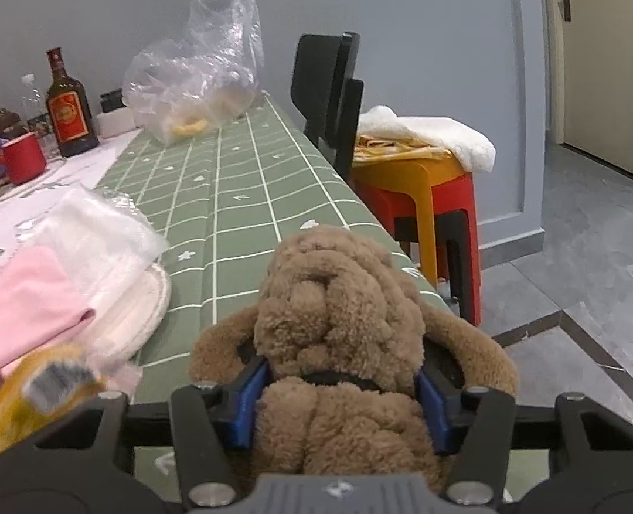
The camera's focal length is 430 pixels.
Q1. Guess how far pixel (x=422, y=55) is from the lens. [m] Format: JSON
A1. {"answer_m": 1.114}

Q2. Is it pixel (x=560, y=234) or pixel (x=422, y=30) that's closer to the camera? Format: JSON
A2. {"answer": "pixel (x=422, y=30)"}

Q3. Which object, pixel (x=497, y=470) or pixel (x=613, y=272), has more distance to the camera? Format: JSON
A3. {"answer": "pixel (x=613, y=272)"}

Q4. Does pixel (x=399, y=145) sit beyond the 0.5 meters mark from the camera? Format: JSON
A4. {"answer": true}

